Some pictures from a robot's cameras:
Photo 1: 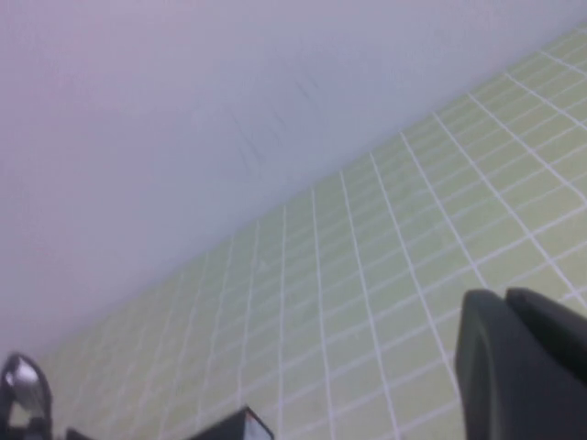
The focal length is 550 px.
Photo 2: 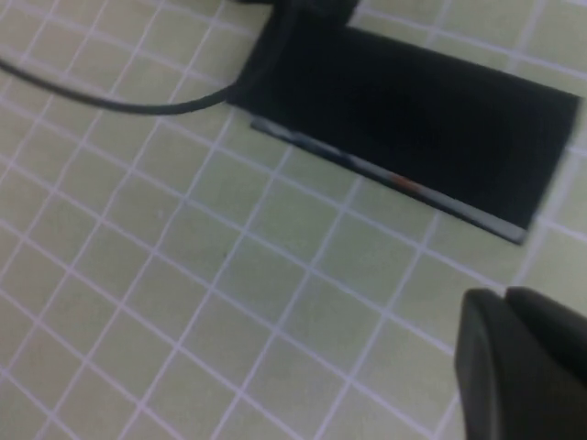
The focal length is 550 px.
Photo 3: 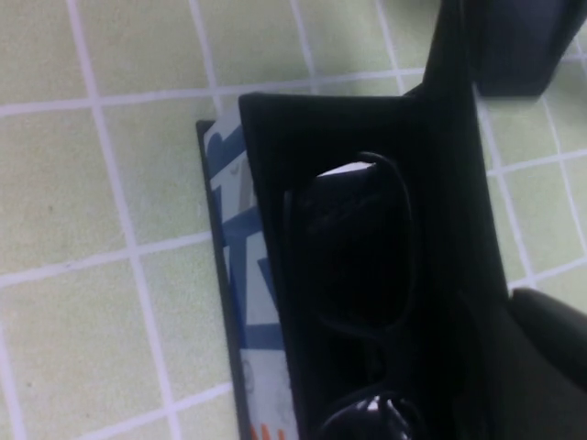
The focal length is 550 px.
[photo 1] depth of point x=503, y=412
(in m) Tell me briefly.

I'd say 0.077 meters.

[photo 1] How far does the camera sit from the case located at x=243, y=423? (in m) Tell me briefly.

Somewhere near 0.429 meters.

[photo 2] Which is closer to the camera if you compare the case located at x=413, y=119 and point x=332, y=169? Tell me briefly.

The closer one is the case located at x=413, y=119.

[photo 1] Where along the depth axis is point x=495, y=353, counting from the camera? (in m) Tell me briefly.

It's 0.092 meters away.

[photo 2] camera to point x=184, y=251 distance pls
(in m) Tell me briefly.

It's 0.361 meters away.

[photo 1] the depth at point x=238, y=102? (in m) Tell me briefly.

Around 0.783 meters.

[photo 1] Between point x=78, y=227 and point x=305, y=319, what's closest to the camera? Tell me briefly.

Point x=305, y=319 is nearer the lens.

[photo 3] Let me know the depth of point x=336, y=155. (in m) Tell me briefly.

I'd say 0.169 meters.

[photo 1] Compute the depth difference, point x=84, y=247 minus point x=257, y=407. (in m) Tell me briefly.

0.384 meters more distance.

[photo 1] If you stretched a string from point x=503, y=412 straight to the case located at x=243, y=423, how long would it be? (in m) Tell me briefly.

About 0.379 meters.

